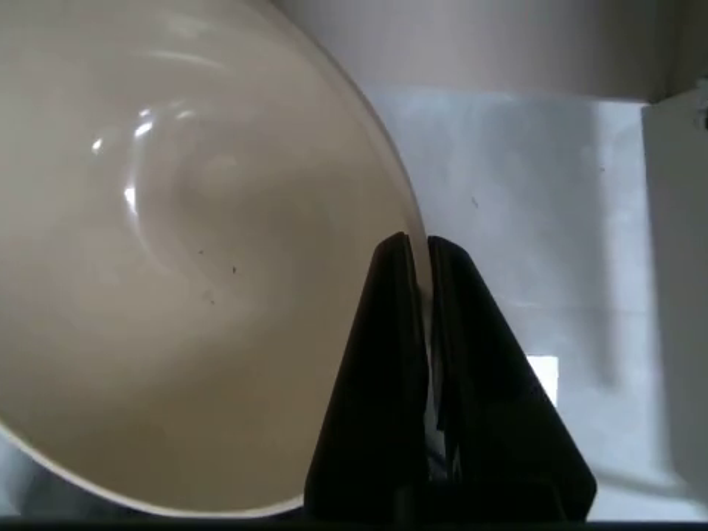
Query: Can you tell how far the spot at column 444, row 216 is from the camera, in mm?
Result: approx. 549mm
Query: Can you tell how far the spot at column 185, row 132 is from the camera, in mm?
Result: approx. 169mm
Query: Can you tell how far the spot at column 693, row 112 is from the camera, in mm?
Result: approx. 402mm
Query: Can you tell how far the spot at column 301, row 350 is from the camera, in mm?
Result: approx. 169mm
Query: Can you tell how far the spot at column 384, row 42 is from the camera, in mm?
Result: approx. 456mm
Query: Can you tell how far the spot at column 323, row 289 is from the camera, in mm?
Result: approx. 167mm
